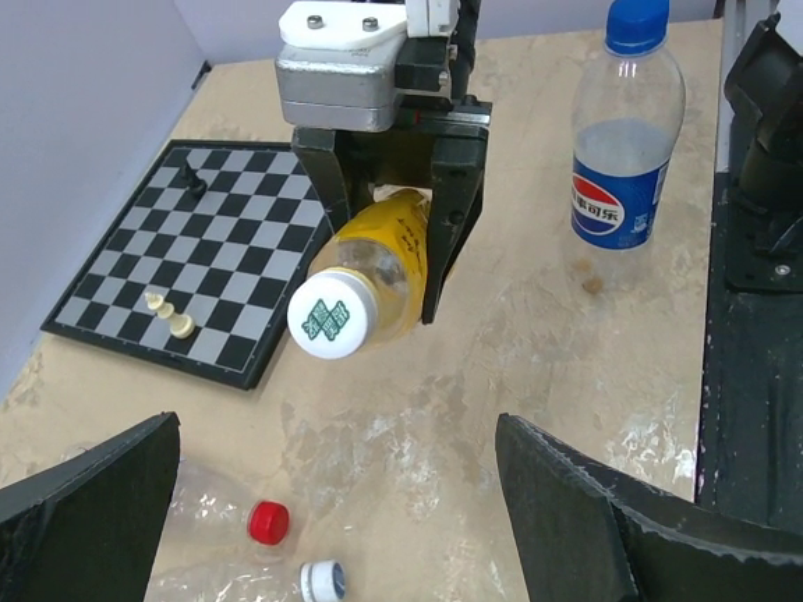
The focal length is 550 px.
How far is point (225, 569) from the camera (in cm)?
39.4
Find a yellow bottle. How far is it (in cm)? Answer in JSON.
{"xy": [358, 300], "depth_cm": 18.5}
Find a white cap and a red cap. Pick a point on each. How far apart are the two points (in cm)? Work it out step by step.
White cap: at (333, 310), depth ≈ 18.6 cm
Red cap: at (268, 526), depth ≈ 40.8 cm
Difference across the image ≈ 16.3 cm
Depth difference = 40.8 - 18.6 = 22.2 cm
Total distance = √(difference across the image² + depth difference²) = √(16.3² + 22.2²) = 27.5 cm
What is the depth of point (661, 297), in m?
0.450
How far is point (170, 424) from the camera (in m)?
0.141
